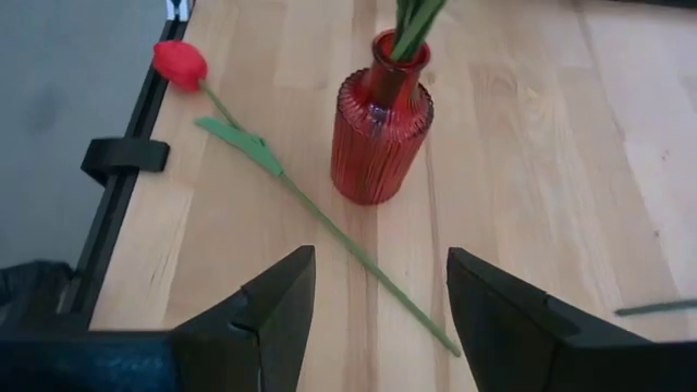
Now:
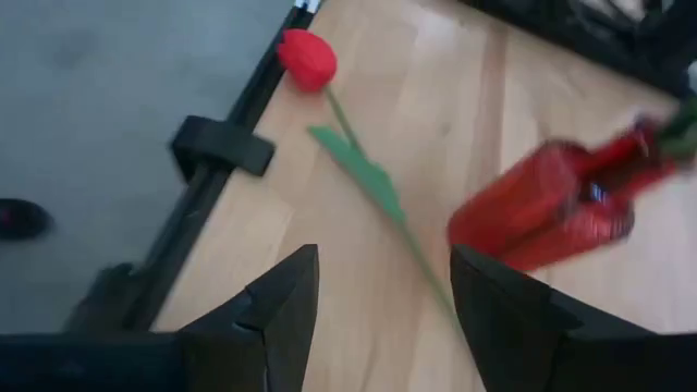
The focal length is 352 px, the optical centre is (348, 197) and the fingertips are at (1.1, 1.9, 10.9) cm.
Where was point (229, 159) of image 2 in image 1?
[131, 165]
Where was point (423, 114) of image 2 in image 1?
[298, 80]
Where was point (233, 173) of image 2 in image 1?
[139, 175]
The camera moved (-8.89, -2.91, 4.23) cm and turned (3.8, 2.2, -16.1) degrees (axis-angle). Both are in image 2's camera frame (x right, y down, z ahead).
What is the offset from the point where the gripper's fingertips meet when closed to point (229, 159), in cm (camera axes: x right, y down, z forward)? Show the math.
Match in image 1: (131, 165)
Lens distortion: small
Without the rotation = (131, 165) rotated by (-3.8, -2.2, 16.1) degrees = (129, 126)
Disparity in x = 129 − 229 = -100 px
Pixels from centre = 129 − 348 = -219 px
Depth = (focal length × move right − pixels from centre × move ahead) / disparity = (352 × (-8.89) − (-219) × 4.23) / (-100) = (-3129.28 − (-926.37)) / (-100) = -2202.91 / (-100) = 22.0 cm
Right of the camera = (x − centre x) × depth / focal length = (229 − 348) × 22.0 / 352 = -7.4 cm
Down from the camera = (y − centre y) × depth / focal length = (159 − 197) × 22.0 / 352 = -2.4 cm
From the fingertips = (right, down, depth) − fingertips = (-7.4, -2.4, 22.0) − (1.1, 1.9, 10.9) = (-8.5, -4.3, 11.1) cm
If I closed now, would that point be between the fingertips? no
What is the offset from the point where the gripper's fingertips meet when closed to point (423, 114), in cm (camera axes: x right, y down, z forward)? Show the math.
Match in image 1: (298, 80)
Lens distortion: small
Without the rotation = (298, 80) rotated by (-3.8, -2.2, 16.1) degrees = (316, 94)
Disparity in x = 316 − 423 = -107 px
Pixels from centre = 316 − 348 = -32 px
Depth = (focal length × move right − pixels from centre × move ahead) / disparity = (352 × (-8.89) − (-32) × 4.23) / (-107) = (-3129.28 − (-135.36)) / (-107) = -2993.92 / (-107) = 28.0 cm
Right of the camera = (x − centre x) × depth / focal length = (423 − 348) × 28.0 / 352 = 6.0 cm
Down from the camera = (y − centre y) × depth / focal length = (114 − 197) × 28.0 / 352 = -6.6 cm
From the fingertips = (right, down, depth) − fingertips = (6.0, -6.6, 28.0) − (1.1, 1.9, 10.9) = (4.9, -8.5, 17.1) cm
If I closed now, would that point be between the fingertips? no
